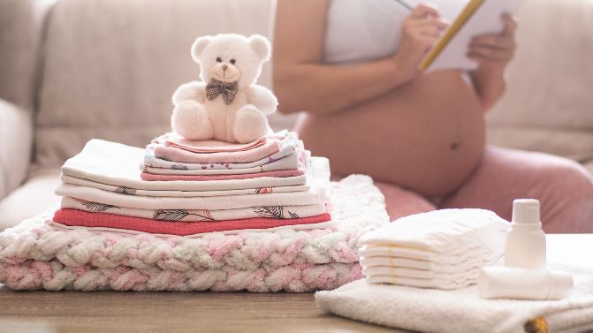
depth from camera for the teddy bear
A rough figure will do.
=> It's 1.5 m away.
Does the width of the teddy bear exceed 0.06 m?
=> yes
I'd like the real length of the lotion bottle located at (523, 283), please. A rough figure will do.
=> Best guess, 0.1 m.
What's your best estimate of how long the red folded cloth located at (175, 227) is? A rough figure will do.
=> Around 0.3 m, longest side.
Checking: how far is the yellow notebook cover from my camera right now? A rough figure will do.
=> About 2.0 m from the camera.
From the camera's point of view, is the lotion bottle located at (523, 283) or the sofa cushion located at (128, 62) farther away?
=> the sofa cushion
